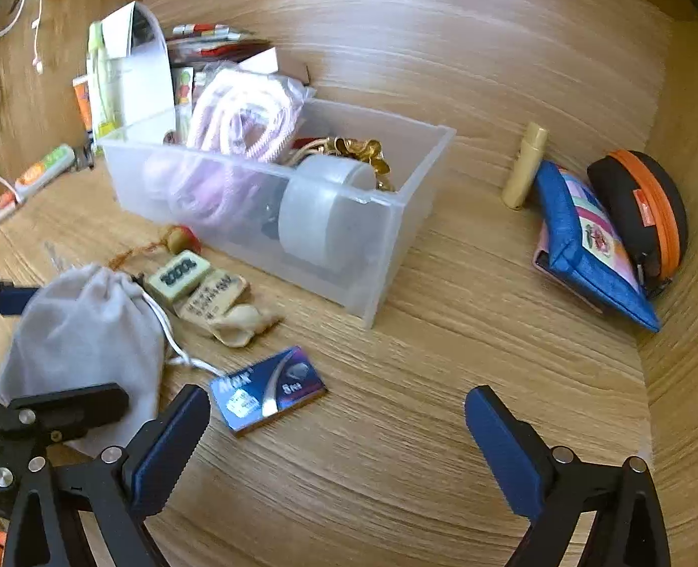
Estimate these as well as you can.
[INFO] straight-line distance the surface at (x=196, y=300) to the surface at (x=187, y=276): 17 mm.
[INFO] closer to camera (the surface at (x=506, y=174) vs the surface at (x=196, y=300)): The surface at (x=196, y=300).
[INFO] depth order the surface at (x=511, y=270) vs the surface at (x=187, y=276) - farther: The surface at (x=511, y=270).
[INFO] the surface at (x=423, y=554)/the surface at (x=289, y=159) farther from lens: The surface at (x=289, y=159).
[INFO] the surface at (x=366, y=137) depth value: 255 mm.
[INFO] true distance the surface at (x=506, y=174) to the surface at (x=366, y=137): 190 mm.
